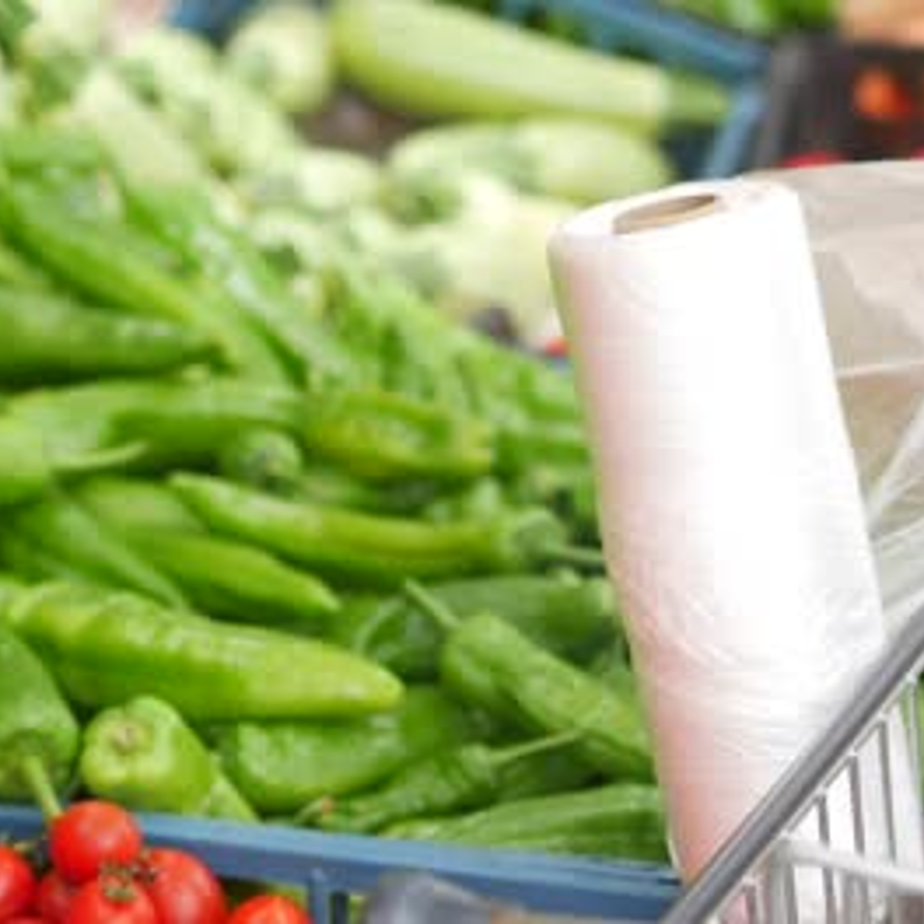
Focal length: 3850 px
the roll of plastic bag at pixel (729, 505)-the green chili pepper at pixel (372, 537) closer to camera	The roll of plastic bag
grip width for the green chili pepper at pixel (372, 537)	0.03 meters
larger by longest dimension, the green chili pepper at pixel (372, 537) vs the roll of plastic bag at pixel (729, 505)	The roll of plastic bag
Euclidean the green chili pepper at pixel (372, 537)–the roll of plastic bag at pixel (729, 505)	0.51 meters
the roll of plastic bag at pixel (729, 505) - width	0.10 meters
